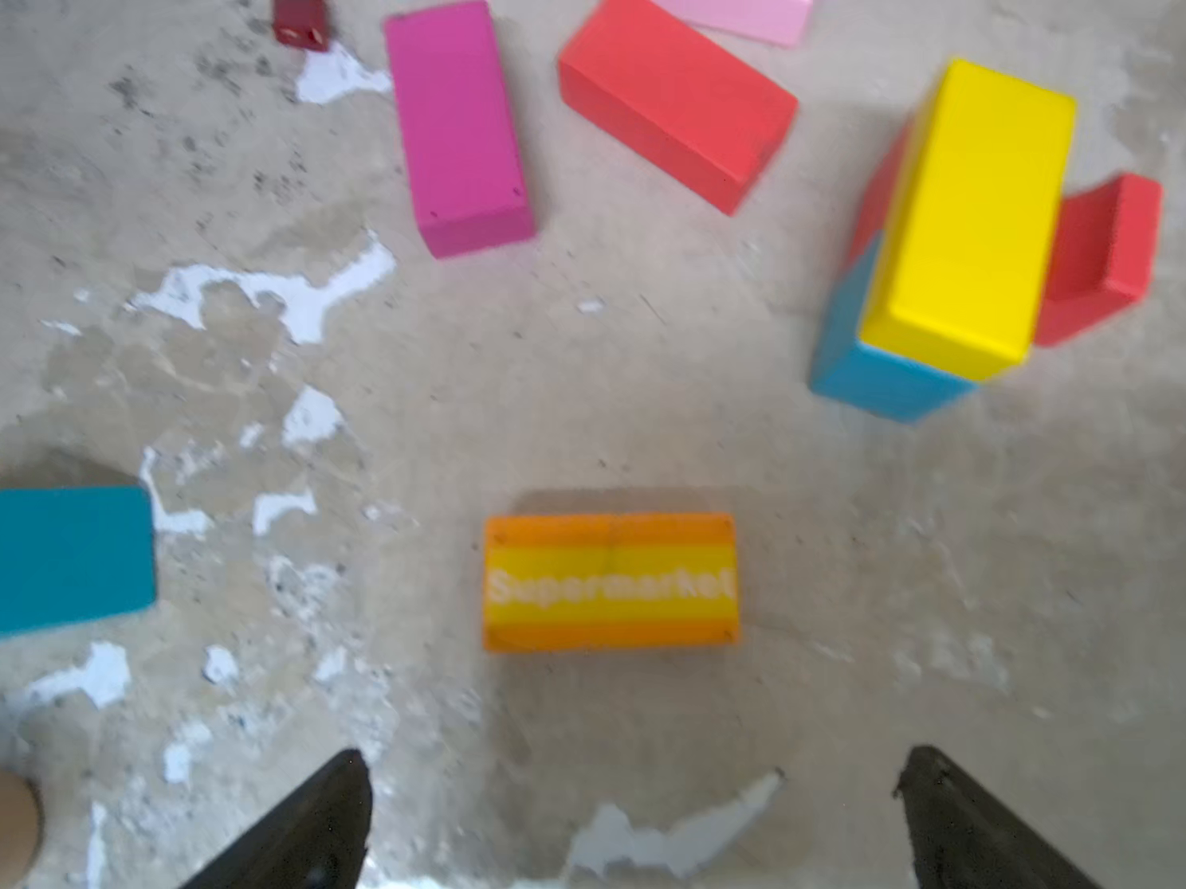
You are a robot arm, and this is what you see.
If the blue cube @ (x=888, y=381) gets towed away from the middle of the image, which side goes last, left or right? left
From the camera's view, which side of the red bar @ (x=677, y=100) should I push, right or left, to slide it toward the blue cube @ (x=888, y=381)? left
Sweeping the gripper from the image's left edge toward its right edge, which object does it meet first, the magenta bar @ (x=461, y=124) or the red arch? the magenta bar
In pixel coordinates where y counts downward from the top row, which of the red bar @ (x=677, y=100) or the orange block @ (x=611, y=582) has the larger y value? the orange block
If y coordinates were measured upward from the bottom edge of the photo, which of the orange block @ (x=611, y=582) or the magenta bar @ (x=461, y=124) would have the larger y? the magenta bar
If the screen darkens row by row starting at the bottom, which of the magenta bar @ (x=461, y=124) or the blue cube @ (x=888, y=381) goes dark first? the blue cube
